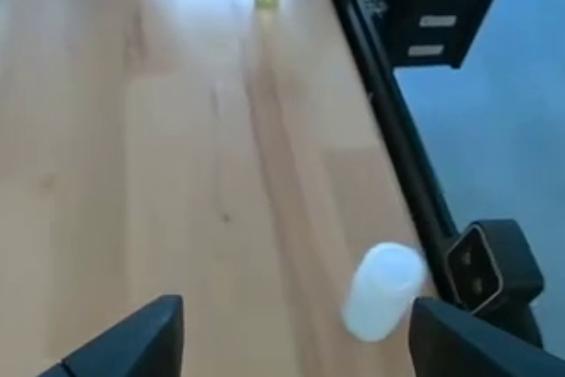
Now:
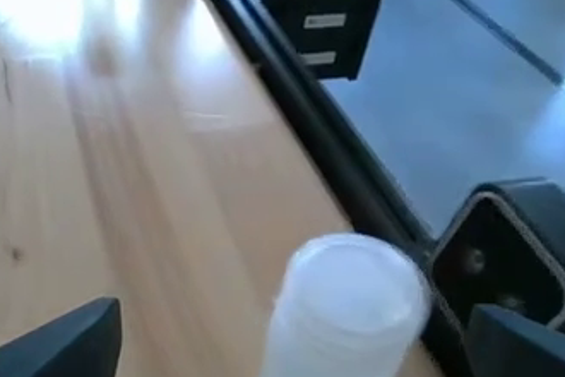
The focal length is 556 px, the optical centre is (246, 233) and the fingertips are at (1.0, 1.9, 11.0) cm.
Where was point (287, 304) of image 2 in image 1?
[361, 273]
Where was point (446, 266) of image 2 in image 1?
[453, 258]
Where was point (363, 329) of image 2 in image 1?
[394, 289]
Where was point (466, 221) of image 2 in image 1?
[465, 237]
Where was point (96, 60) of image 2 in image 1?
[268, 86]
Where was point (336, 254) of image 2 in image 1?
[386, 253]
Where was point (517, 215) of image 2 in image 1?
[486, 240]
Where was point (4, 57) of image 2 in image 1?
[212, 81]
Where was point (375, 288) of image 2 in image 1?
[402, 272]
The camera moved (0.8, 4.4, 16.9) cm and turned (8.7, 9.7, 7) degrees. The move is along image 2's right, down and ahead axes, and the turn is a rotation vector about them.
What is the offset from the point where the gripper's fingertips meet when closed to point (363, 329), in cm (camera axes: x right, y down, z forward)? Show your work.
Same point in image 1: (394, 289)
Lens distortion: small
Without the rotation = (394, 289) rotated by (-8.7, -9.7, -7) degrees = (310, 360)
Parallax in x = 310 - 363 = -53 px
Pixels from centre = 310 - 246 = 64 px
Depth = (focal length * move right - pixels from centre * move ahead) / parallax = (556 * 0.8 - 64 * 16.9) / (-53) = (444.8 - 1081.6) / (-53) = -636.8 / (-53) = 12.0 cm
Right of the camera = (x - centre x) * depth / focal length = (363 - 246) * 12.0 / 556 = 2.5 cm
Down from the camera = (y - centre y) * depth / focal length = (329 - 233) * 12.0 / 556 = 2.1 cm
Offset = (right, down, depth) - fingertips = (2.5, 2.1, 12.0) - (1.0, 1.9, 11.0) = (1.5, 0.2, 1.0) cm
Is that point where the fingertips would close? maybe
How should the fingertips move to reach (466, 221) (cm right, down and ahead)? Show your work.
Same point in image 1: (465, 237)
Lens distortion: small
Without the rotation = (465, 237) rotated by (-8.7, -9.7, -7) degrees = (368, 300)
Parallax in x = 368 - 466 = -98 px
Pixels from centre = 368 - 246 = 122 px
Depth = (focal length * move right - pixels from centre * move ahead) / parallax = (556 * 0.8 - 122 * 16.9) / (-98) = (444.8 - 2061.8) / (-98) = -1617 / (-98) = 16.5 cm
Right of the camera = (x - centre x) * depth / focal length = (466 - 246) * 16.5 / 556 = 6.5 cm
Down from the camera = (y - centre y) * depth / focal length = (221 - 233) * 16.5 / 556 = -0.4 cm
Offset = (right, down, depth) - fingertips = (6.5, -0.4, 16.5) - (1.0, 1.9, 11.0) = (5.5, -2.3, 5.5) cm
Is that point where the fingertips would close? no
